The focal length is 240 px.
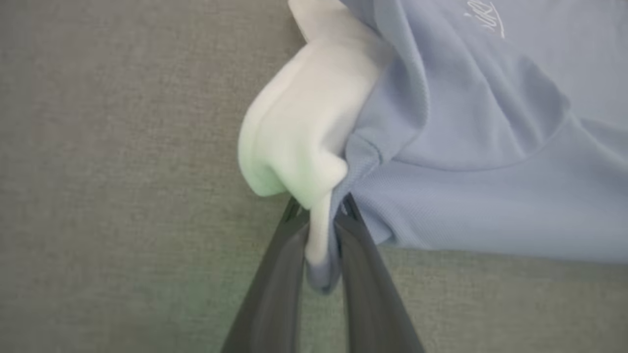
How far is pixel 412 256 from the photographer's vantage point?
0.399ft

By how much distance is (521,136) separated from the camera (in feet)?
0.463

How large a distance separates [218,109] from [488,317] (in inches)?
7.14

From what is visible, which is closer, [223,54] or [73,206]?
[73,206]

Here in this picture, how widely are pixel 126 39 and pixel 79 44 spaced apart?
29 millimetres

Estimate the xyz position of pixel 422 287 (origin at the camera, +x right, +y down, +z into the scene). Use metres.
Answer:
(0.056, 0.061, 0.119)

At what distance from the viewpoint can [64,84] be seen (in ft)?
0.416

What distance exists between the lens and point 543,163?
139mm

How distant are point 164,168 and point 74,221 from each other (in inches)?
1.87

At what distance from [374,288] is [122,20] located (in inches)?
7.96

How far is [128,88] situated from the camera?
0.130 m

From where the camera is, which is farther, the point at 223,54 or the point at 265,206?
the point at 223,54

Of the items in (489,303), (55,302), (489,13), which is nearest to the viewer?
(55,302)

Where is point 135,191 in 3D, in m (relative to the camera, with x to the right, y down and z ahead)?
(-0.088, 0.012, 0.115)

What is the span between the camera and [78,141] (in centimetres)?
11.9

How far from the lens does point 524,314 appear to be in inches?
4.75

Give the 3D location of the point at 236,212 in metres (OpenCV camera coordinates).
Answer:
(-0.038, 0.022, 0.118)

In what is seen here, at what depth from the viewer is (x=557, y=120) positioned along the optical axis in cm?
14.3

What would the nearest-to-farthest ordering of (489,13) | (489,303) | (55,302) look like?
(55,302) → (489,303) → (489,13)

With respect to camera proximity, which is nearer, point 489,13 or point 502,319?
point 502,319

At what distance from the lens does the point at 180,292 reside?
10.7 cm

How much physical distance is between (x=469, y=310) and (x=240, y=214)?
0.127 metres

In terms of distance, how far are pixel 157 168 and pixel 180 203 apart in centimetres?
2.2
